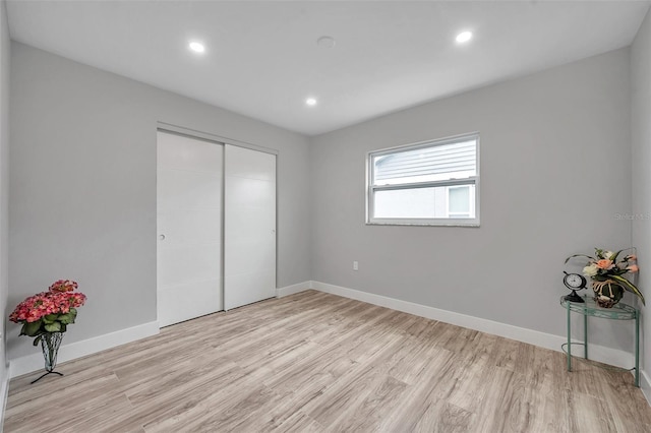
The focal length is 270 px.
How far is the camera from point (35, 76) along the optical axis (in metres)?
2.11

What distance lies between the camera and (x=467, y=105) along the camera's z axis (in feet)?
9.37

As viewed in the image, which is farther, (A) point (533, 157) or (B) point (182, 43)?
(A) point (533, 157)

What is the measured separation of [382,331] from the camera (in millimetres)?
2789

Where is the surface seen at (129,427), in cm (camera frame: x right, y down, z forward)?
(-112, 121, 152)

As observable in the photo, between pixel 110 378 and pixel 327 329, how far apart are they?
1825 mm

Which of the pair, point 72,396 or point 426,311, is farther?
point 426,311

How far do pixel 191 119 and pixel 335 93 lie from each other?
1.64 metres

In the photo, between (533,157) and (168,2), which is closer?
(168,2)

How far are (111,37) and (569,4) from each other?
317 centimetres

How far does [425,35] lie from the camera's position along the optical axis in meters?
1.96

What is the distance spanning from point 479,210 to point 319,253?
94.0 inches

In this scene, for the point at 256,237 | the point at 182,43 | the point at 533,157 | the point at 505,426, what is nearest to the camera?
the point at 505,426

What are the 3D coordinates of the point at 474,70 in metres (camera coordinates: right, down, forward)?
(1.36, -1.33, 2.43)

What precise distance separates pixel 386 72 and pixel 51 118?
2866 millimetres

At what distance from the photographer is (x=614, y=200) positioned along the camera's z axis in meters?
2.14

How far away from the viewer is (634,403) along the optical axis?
1705 millimetres

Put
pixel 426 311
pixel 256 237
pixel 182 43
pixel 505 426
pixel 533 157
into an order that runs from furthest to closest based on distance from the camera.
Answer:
1. pixel 256 237
2. pixel 426 311
3. pixel 533 157
4. pixel 182 43
5. pixel 505 426

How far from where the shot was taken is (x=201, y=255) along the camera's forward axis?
3.18 meters

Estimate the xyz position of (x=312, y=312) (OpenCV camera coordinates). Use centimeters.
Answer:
(-16, 120, 333)

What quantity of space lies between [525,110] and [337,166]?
91.6 inches

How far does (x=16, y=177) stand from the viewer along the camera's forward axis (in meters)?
2.02

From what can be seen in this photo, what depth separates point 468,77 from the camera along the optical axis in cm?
255
